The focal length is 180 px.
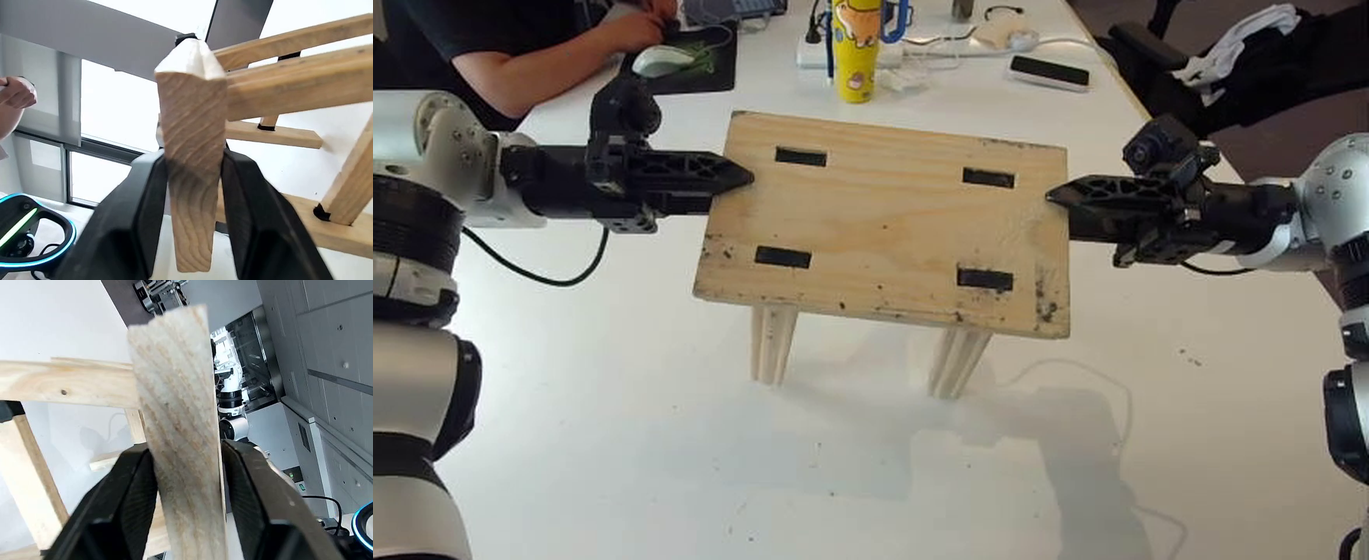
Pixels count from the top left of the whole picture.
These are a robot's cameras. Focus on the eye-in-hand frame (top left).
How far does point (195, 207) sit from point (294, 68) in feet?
0.287

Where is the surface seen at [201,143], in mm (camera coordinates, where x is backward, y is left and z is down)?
(-82, -6, -3)

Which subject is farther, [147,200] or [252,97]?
[252,97]

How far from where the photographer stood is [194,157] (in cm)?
8.5

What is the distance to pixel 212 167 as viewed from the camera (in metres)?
0.087

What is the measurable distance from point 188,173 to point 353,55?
9.8cm

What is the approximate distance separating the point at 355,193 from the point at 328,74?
0.313 feet

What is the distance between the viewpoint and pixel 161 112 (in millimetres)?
78

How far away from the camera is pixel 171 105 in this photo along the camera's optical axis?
0.249 feet

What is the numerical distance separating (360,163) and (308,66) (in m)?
0.081

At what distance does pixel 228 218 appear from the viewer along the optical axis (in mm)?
78

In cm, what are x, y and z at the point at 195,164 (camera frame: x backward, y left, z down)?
(-8.7, -0.3, 0.8)

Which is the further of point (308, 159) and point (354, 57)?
point (308, 159)

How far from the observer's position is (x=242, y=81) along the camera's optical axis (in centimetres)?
8.8

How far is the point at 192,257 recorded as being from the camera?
0.122 m

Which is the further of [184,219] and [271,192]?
[184,219]

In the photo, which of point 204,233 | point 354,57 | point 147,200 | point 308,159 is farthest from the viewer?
point 308,159

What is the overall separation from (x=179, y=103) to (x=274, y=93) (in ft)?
0.158

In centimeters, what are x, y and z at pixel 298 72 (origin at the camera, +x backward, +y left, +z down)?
(-8.5, -5.2, -3.6)

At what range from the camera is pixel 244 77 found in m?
0.088

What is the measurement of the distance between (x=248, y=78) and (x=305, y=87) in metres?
0.027

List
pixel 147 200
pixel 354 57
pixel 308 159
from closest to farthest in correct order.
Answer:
pixel 147 200 → pixel 354 57 → pixel 308 159

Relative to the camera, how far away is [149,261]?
0.066 meters
